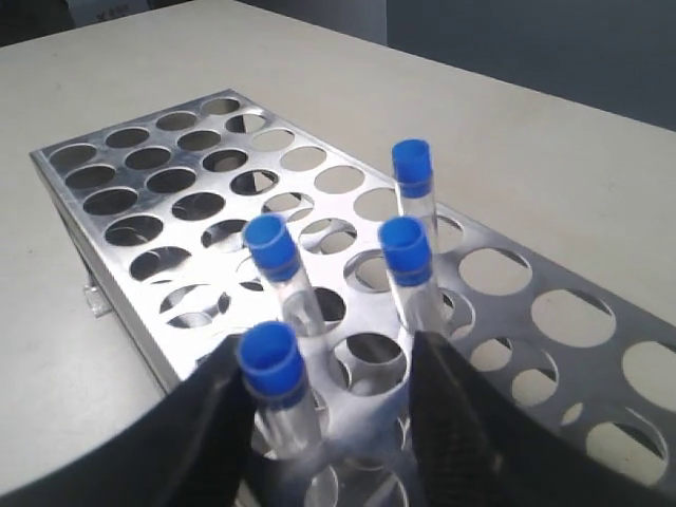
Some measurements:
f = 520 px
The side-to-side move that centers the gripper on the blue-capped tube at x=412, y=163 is 0.9 inches right.
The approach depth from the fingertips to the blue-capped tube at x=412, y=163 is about 1.8 inches.
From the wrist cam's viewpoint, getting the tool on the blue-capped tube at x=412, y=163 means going up.
